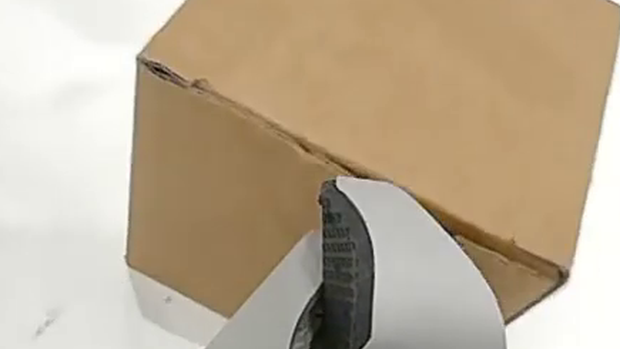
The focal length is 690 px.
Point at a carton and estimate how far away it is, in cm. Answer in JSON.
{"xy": [395, 49], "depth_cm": 14.1}
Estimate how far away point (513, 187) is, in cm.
13.3
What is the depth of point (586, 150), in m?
0.14
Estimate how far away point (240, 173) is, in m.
0.14
